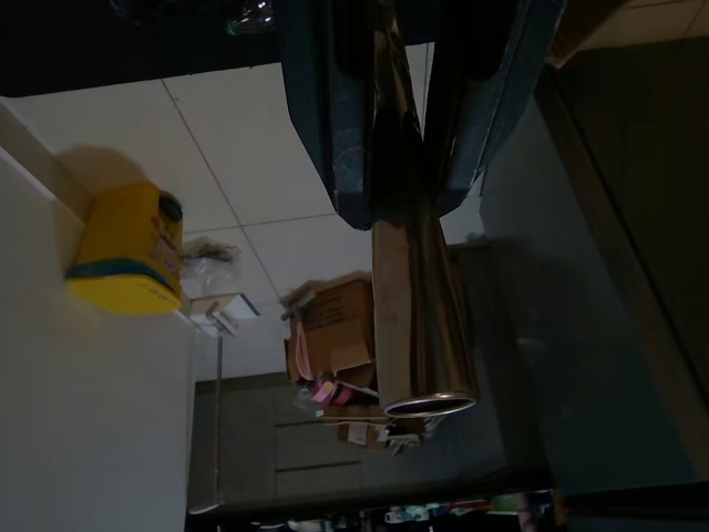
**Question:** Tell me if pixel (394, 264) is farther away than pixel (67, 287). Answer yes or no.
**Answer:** No.

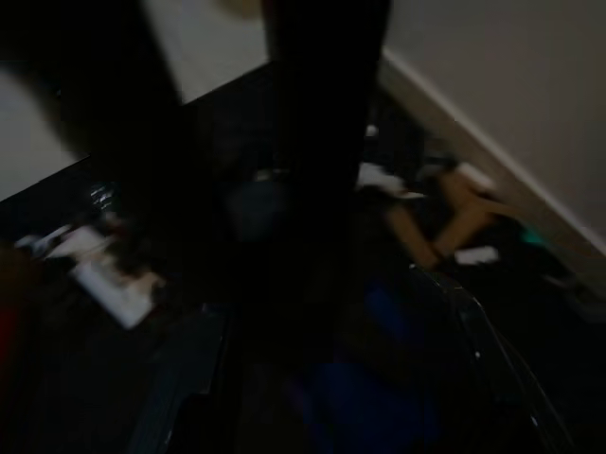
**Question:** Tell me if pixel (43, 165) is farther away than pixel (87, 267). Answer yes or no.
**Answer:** Yes.

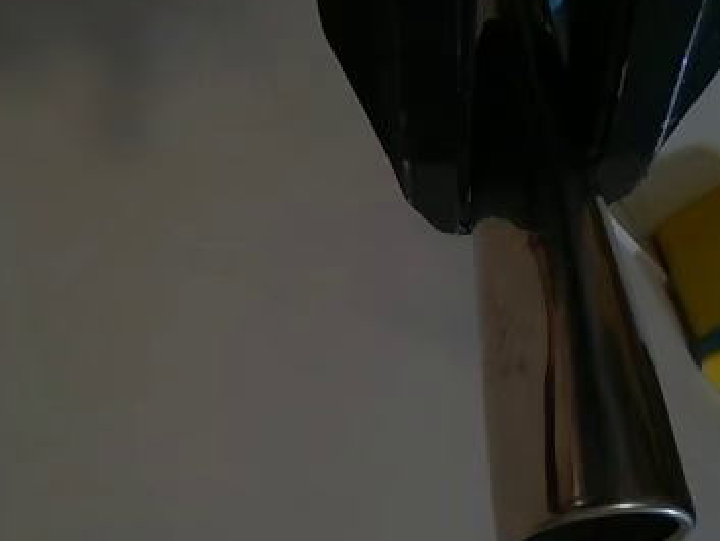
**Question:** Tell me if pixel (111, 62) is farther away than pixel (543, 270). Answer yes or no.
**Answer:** Yes.

